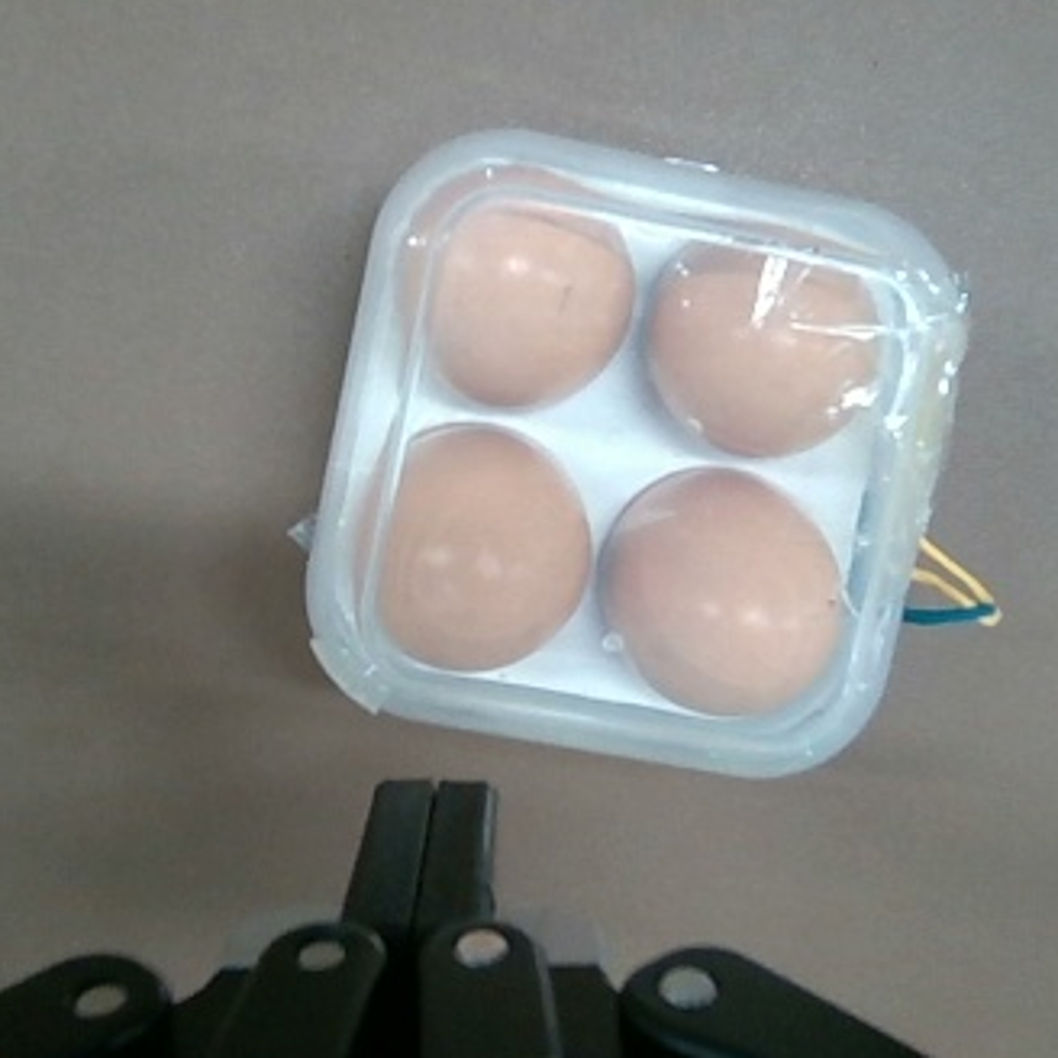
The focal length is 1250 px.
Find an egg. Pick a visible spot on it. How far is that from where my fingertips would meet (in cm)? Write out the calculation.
Where the fingertips would meet: at (434, 854), depth: about 16.4 cm
Egg: at (533, 304), depth: about 20.5 cm
Forward = object depth - fingertip depth = 20.5 - 16.4 = 4.1 cm
Right of the fingertips: about 1.4 cm
Down from the fingertips: about -7.5 cm
Total distance = sqrt(forward^2 + right^2 + down^2) = sqrt(4.1^2 + 1.4^2 + (-7.5)^2) = 8.7 cm
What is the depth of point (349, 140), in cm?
25.5
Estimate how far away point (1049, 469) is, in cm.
26.8
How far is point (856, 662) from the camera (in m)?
0.24
